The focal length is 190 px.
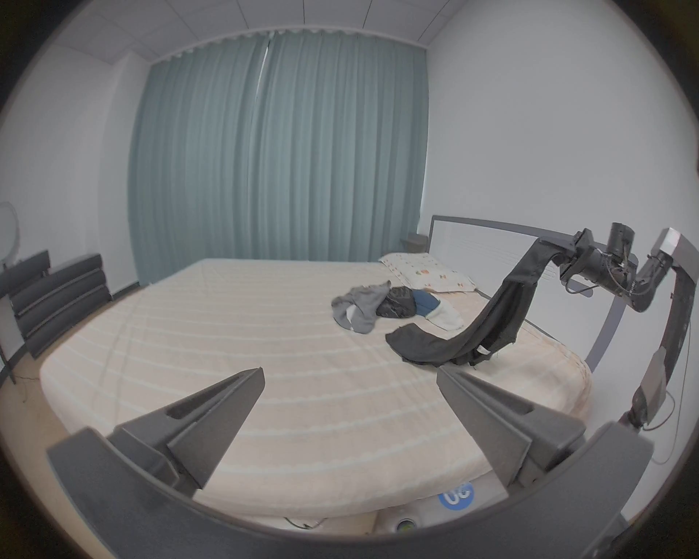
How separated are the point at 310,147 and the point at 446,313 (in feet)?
5.583

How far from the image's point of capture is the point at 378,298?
0.709m

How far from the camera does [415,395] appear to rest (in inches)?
15.52

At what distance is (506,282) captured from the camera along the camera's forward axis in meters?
0.306

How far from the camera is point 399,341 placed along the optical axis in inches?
22.12

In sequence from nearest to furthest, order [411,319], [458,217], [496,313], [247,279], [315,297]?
[496,313]
[411,319]
[315,297]
[247,279]
[458,217]

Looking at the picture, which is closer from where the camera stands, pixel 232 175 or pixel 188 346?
pixel 188 346

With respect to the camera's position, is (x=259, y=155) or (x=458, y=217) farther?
(x=259, y=155)

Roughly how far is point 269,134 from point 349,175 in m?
0.846

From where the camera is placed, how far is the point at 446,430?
299 millimetres

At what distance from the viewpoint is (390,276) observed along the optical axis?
125.5 cm

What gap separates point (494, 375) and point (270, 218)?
1.884 m

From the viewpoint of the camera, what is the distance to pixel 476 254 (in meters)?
1.042

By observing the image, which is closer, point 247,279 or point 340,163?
point 247,279

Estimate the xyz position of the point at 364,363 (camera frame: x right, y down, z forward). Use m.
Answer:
(0.047, 0.233, 0.498)

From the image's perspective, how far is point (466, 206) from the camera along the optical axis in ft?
3.734

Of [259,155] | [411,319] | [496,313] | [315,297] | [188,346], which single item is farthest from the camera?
[259,155]

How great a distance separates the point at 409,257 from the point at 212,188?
190.1 cm

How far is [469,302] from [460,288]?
129mm

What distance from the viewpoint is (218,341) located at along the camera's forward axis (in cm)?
50.4

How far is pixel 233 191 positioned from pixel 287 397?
1828 millimetres

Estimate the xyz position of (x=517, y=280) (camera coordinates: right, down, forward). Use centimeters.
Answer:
(31.1, 0.3, 27.4)

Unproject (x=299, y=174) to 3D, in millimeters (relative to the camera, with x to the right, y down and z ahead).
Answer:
(-442, -951, 1546)
